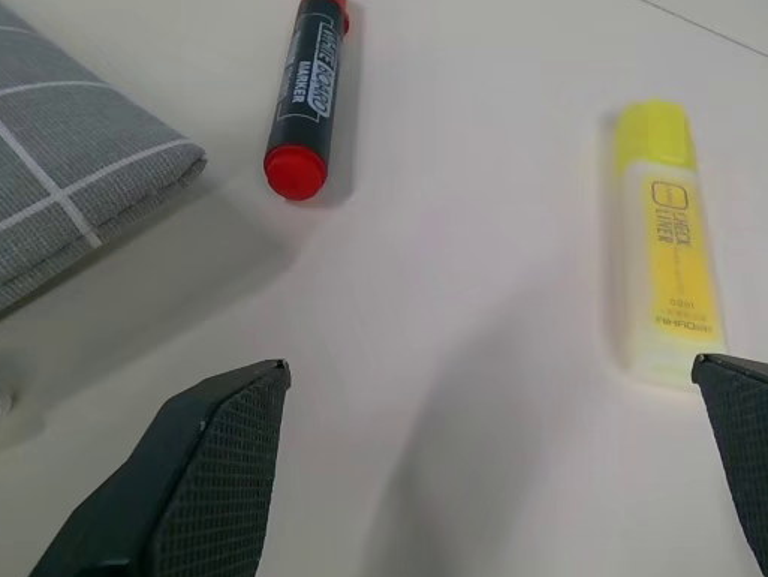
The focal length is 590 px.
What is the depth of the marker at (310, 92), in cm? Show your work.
Actual span ~ 1.8 cm
Opposite edges: (280, 88), (336, 96)
Span in pixels = sqrt((336 - 280)**2 + (96 - 88)**2) = 57 px
Depth = focal length * actual span / span in pixels = 590 * 1.8 / 57 = 18.6 cm
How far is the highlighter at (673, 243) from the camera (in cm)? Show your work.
Actual span ~ 2.6 cm
Opposite edges: (621, 245), (706, 243)
Span in pixels = sqrt((706 - 621)**2 + (245 - 243)**2) = 85 px
Depth = focal length * actual span / span in pixels = 590 * 2.6 / 85 = 18.0 cm
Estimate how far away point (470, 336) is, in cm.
16.3
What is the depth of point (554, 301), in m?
0.174
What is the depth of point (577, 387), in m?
0.158
